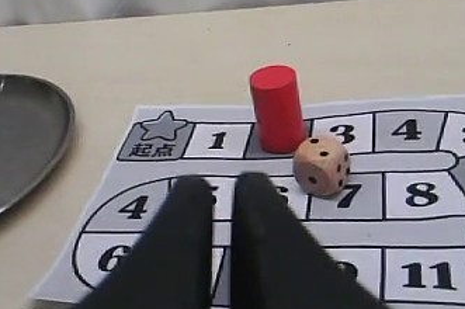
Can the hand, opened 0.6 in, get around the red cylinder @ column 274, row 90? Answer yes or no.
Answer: no
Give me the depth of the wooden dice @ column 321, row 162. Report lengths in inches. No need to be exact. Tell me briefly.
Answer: Roughly 17 in.
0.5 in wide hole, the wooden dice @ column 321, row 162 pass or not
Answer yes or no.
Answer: no
